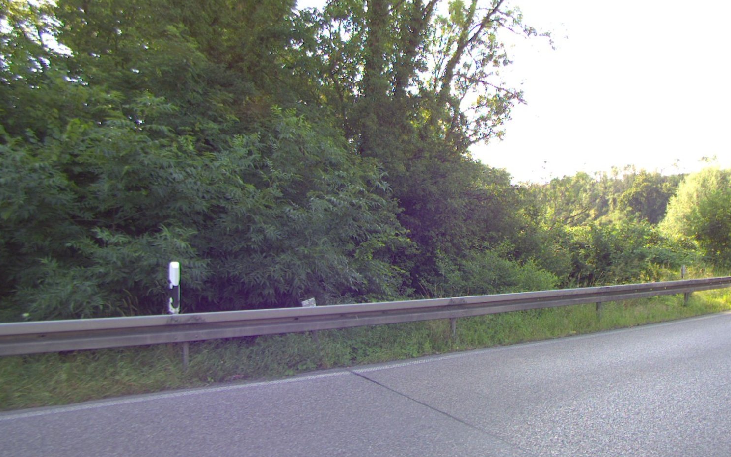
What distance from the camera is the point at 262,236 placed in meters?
7.62

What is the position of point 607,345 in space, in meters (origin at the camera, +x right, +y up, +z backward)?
(3.70, -1.72, -7.15)

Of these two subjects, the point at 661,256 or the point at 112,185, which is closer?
the point at 112,185

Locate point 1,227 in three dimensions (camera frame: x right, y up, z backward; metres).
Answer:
(-4.74, 0.01, -6.61)

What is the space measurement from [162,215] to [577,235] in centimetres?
2568

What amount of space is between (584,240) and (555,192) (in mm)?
3667

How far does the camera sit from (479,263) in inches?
601

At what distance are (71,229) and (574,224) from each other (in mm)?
29909

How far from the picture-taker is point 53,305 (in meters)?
5.63

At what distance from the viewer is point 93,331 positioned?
5221 mm

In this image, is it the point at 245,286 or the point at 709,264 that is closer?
the point at 245,286

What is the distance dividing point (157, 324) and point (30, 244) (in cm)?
240

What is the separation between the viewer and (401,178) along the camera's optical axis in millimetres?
15725

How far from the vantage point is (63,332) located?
197 inches

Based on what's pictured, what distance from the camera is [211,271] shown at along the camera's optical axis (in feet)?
22.6

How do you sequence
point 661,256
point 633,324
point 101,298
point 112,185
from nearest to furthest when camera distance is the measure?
point 101,298, point 112,185, point 633,324, point 661,256

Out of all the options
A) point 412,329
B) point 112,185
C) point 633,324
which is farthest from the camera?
point 633,324

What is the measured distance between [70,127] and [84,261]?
2071 mm

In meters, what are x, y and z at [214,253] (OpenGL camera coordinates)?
(-2.53, -0.41, -8.29)

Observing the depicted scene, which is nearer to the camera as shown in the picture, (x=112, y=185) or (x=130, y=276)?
(x=130, y=276)

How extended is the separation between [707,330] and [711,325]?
1.83ft

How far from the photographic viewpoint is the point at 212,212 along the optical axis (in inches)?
322

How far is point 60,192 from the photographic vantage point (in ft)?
22.2
